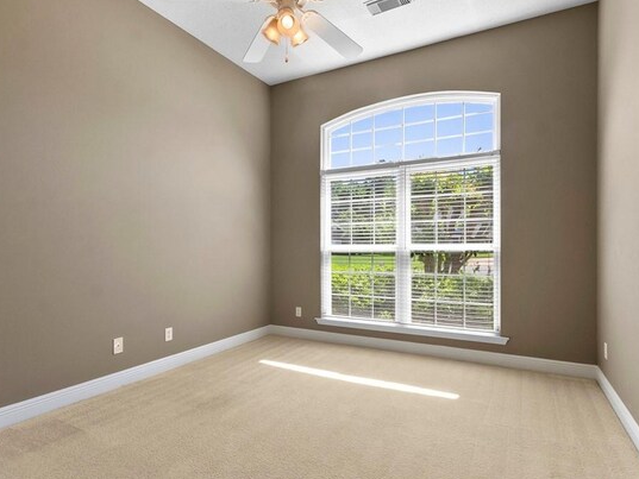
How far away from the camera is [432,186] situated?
3769mm

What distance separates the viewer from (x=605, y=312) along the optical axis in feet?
9.02

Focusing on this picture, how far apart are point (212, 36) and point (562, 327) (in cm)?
421

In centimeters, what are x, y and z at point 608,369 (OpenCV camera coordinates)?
(211, 94, 265)

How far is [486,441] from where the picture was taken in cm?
211

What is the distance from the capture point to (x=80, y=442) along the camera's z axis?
7.07 ft

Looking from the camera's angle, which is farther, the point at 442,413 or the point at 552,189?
the point at 552,189

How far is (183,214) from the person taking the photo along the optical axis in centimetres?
356

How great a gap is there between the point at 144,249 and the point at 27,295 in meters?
0.90

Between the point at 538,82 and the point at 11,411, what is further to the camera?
the point at 538,82

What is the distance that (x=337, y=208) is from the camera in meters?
4.37

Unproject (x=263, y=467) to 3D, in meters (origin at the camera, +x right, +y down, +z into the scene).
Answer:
(-0.28, 1.16, 1.90)

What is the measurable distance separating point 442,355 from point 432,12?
3197mm

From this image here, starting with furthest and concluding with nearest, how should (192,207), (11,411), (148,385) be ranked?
(192,207) > (148,385) > (11,411)

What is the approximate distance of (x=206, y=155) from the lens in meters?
3.81

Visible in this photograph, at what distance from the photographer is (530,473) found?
1.81 meters

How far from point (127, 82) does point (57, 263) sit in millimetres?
1557

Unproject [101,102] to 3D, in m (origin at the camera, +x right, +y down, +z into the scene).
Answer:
(-1.68, -1.06, 2.87)

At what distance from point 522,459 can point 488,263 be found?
191 cm

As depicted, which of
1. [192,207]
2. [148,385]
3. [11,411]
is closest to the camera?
[11,411]

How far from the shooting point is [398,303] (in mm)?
3963

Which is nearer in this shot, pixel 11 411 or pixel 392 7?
pixel 11 411

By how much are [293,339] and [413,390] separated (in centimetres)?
188
